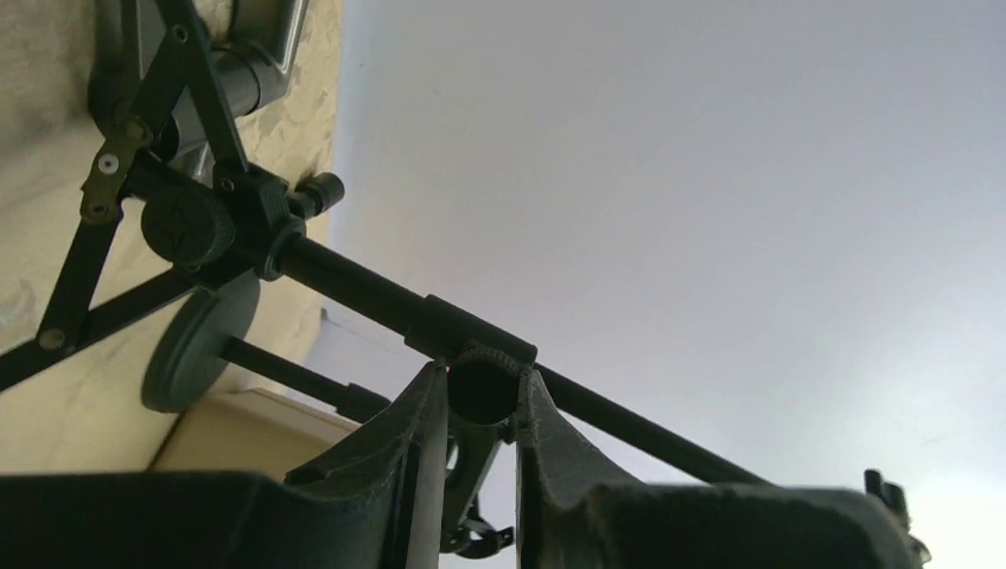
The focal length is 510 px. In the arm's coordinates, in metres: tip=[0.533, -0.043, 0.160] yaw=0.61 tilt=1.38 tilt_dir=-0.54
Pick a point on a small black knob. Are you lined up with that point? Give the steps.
Small black knob: pixel (186, 224)
Going straight down, the gripper lands at: (482, 372)
Offset right in the image ≈ 0.003 m
Offset up in the image ≈ -0.008 m (measured in the arm's xy plane; from this camera angle, the point appears above the landing spot)
Image right, in the arm's axes = (cos(yaw), sin(yaw)) = (cos(0.61), sin(0.61)) = (0.820, 0.573)
Image up, in the arm's axes = (-sin(yaw), cos(yaw)) = (-0.573, 0.820)
Move = offset right × image right + offset up × image up = 0.003 × (0.820, 0.573) + (-0.008) × (-0.573, 0.820) = (0.007, -0.005) m
Goal = tip + move = (0.533, -0.043) + (0.007, -0.005) = (0.540, -0.048) m
Length of the move = √(0.007² + (-0.005)²) = 0.009 m
Lined up (within 0.02 m)? 0.009 < 0.02, so yes
